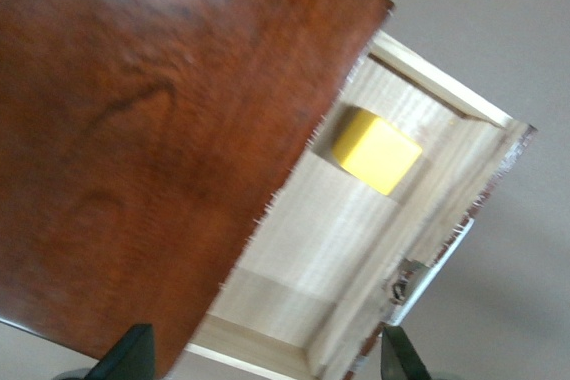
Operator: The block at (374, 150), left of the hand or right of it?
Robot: Right.
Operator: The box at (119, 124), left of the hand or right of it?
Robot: Left.
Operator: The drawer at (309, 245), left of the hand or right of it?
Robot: Right.
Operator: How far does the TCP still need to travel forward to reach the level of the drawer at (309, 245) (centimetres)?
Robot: 22.8 cm.
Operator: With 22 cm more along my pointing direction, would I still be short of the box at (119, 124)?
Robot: No.
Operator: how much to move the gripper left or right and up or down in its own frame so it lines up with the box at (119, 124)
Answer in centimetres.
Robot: 10.3 cm left; 10.3 cm up.
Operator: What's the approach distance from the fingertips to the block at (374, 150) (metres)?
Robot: 0.153 m.
